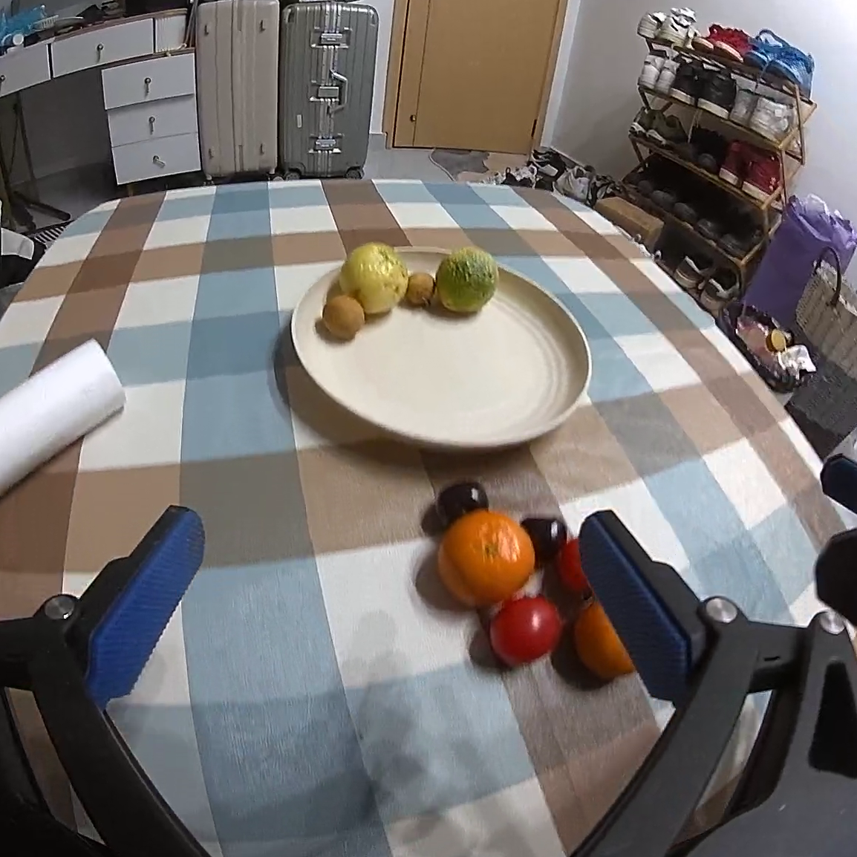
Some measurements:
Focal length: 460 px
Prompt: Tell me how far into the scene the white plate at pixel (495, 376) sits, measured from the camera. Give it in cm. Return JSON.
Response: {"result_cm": 29.5}

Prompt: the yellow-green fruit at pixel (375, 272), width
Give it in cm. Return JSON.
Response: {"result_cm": 4.7}

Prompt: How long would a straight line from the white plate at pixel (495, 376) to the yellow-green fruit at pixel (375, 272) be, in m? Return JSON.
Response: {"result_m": 0.105}

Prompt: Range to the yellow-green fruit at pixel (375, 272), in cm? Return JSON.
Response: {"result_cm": 29.8}

